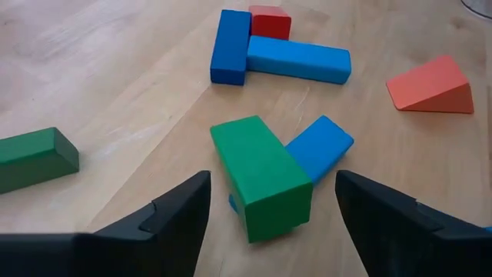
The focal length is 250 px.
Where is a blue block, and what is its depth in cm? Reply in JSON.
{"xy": [318, 146], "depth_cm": 13.9}
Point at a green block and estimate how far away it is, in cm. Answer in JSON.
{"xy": [261, 177], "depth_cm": 10.7}
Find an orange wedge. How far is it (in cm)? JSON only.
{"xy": [432, 85], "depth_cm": 17.0}
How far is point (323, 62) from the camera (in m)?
0.18
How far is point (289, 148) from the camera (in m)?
0.14
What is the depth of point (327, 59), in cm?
18.1
